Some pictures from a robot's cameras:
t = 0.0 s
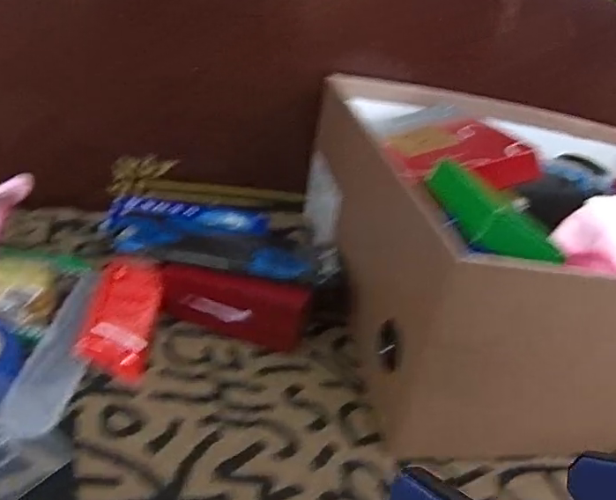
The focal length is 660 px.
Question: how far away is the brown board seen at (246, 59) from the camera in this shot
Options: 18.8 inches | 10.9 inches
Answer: 18.8 inches

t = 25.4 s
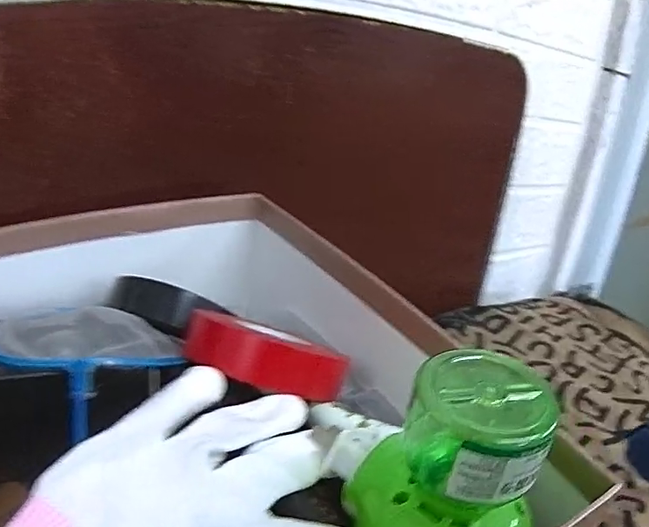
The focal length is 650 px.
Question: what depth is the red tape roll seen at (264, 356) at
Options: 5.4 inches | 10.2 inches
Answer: 10.2 inches

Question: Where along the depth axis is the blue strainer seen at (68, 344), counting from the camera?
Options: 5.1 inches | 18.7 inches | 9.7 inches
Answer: 9.7 inches

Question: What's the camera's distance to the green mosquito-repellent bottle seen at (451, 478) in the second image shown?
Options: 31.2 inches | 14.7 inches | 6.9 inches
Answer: 6.9 inches

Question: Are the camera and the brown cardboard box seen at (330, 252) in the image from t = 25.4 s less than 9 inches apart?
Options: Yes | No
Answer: No

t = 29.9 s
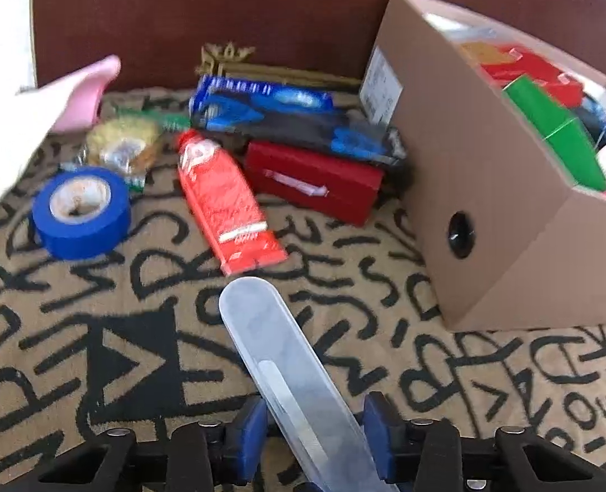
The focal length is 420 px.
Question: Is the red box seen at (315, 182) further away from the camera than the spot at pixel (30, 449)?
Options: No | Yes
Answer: Yes

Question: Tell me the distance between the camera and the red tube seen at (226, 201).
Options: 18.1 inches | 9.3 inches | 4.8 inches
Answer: 9.3 inches

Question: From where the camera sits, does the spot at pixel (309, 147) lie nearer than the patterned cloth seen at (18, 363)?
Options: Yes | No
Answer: No

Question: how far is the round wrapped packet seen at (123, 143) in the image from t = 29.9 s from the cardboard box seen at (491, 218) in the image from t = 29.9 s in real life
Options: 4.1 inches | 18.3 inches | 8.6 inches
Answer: 8.6 inches

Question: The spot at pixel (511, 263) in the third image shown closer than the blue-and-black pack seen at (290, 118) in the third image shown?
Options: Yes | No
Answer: Yes

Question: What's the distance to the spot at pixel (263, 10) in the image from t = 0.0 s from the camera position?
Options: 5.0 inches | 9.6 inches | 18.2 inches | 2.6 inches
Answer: 18.2 inches

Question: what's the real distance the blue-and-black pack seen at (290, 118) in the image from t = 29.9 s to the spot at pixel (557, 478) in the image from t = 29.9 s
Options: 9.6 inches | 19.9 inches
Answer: 9.6 inches

